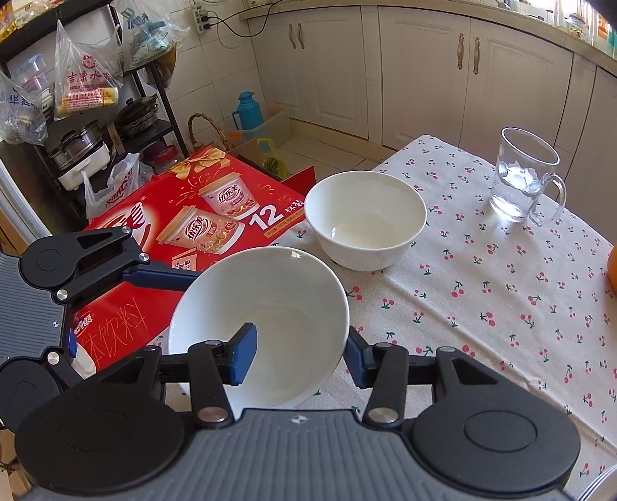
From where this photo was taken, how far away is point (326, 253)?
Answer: The range from the camera to point (326, 253) is 26.4 cm.
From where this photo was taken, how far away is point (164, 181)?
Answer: The range from the camera to point (164, 181) is 47.7 cm.
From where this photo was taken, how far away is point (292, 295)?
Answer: The range from the camera to point (292, 295) is 16.7 cm.
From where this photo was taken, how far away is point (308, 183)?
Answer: The range from the camera to point (308, 183) is 77.4 cm.
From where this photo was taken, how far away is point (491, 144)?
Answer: The range from the camera to point (491, 144) is 87.5 cm.
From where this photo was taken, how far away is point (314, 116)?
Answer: The range from the camera to point (314, 116) is 147.8 cm.
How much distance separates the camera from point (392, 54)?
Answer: Point (392, 54) appears at a camera distance of 92.1 cm.
